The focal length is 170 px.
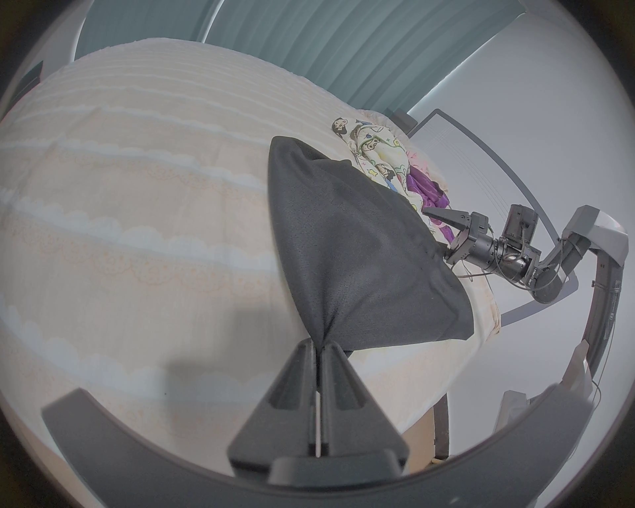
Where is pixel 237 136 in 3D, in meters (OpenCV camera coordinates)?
(-0.091, -0.136, 0.163)

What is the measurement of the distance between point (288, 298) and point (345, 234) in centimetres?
7.6

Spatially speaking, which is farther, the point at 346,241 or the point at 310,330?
the point at 346,241

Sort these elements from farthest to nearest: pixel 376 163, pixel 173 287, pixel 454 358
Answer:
1. pixel 376 163
2. pixel 454 358
3. pixel 173 287

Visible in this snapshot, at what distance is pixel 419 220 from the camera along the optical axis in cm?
26.1

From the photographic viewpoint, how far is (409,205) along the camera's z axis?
0.272 meters

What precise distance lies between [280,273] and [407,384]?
0.154 meters

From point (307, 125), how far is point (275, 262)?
30.7 cm

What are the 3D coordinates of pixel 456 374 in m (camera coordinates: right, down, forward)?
(0.215, 0.186, 0.183)

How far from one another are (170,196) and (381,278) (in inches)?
7.17

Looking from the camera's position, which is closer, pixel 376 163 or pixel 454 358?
pixel 454 358

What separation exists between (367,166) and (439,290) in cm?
25.2

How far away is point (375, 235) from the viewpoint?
0.171 metres

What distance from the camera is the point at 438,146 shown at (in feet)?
2.992

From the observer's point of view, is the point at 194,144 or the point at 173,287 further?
the point at 194,144

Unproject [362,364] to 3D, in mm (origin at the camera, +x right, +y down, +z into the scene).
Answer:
(34, 82, 111)

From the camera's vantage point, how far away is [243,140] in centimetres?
16.4

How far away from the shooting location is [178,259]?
8.1 centimetres

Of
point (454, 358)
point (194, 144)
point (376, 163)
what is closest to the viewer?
point (194, 144)

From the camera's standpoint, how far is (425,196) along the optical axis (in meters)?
0.344

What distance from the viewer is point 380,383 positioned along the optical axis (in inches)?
4.35

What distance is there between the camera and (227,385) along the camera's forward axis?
0.065m

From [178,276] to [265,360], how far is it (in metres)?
0.065
